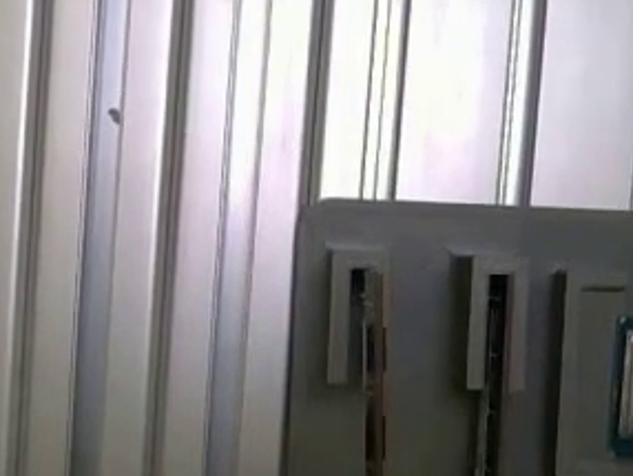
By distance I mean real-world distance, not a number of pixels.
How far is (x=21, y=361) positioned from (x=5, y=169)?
5.5 cm

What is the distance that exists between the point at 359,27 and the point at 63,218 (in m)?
0.10

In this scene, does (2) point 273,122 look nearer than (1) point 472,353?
No

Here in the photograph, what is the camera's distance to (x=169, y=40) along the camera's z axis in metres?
0.25

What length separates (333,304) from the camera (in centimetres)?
23.4

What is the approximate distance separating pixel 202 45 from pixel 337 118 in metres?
0.04

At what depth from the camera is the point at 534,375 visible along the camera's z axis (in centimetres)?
24.1

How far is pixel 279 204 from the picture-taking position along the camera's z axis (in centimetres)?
25.2

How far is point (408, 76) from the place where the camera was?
25.4 cm

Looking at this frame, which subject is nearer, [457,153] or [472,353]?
[472,353]

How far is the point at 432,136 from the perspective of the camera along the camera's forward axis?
0.832ft

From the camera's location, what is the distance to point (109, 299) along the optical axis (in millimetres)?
251

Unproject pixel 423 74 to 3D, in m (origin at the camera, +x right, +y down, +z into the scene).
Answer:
(0.030, -0.046, 0.255)

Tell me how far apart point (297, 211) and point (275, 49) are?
4.6 cm

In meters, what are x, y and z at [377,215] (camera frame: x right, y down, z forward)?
(0.017, -0.006, 0.244)

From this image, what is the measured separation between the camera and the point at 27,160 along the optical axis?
0.25 metres

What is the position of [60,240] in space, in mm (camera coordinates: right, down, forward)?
(-73, 1, 250)

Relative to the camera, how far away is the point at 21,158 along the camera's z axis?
0.25 meters

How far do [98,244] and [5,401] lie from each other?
0.173 feet

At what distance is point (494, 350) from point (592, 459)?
0.04 meters
